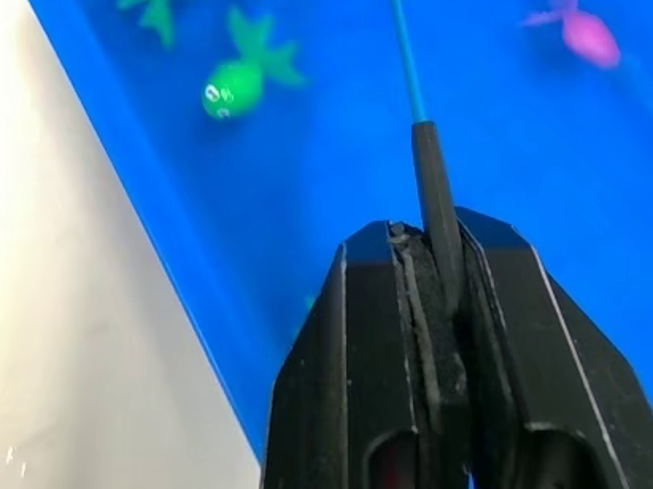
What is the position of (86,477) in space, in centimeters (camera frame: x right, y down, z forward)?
(-7.3, 7.1, 19.6)

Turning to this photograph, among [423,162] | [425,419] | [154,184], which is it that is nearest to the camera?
[425,419]

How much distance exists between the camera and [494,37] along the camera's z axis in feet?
0.74

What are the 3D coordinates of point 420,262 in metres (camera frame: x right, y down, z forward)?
(0.012, 0.002, 0.078)

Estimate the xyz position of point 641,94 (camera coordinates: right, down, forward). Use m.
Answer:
(0.113, -0.054, 0.215)

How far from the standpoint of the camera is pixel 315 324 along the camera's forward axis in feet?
0.22

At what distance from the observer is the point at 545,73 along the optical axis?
222 millimetres

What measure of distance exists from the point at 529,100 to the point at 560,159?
2.5 centimetres

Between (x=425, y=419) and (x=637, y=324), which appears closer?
(x=425, y=419)

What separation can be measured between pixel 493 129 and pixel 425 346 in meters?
0.17

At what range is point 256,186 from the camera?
0.21 metres

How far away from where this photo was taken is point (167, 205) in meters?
0.15

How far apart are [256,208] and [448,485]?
0.15 meters

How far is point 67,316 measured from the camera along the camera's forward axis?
0.21 m

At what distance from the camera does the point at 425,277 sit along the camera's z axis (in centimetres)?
7.5

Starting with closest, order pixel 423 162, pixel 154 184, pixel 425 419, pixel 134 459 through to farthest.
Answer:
pixel 425 419, pixel 423 162, pixel 154 184, pixel 134 459

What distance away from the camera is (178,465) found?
0.645 feet

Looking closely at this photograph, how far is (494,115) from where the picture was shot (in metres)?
0.22

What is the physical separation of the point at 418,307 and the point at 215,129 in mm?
159

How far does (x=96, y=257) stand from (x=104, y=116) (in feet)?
0.25

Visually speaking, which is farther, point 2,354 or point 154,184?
point 2,354

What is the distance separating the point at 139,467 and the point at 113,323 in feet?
0.15

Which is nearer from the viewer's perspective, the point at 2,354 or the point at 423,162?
the point at 423,162
